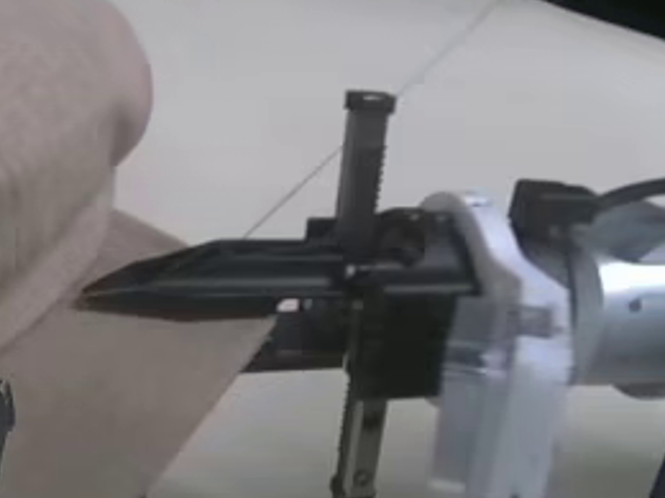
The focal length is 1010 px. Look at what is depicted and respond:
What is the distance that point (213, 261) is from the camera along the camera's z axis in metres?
0.248

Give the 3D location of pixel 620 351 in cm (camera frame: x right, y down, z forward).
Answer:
(7.4, 2.7, 26.5)

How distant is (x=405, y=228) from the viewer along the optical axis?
25.9cm

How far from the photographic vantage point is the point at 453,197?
0.860 ft

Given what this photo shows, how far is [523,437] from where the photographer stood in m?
0.211

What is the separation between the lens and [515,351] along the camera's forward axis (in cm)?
20.9

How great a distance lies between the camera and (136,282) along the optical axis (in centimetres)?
24.1

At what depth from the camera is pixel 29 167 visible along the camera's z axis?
0.207 m

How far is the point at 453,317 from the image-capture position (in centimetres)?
24.2

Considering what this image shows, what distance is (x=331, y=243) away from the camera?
259mm
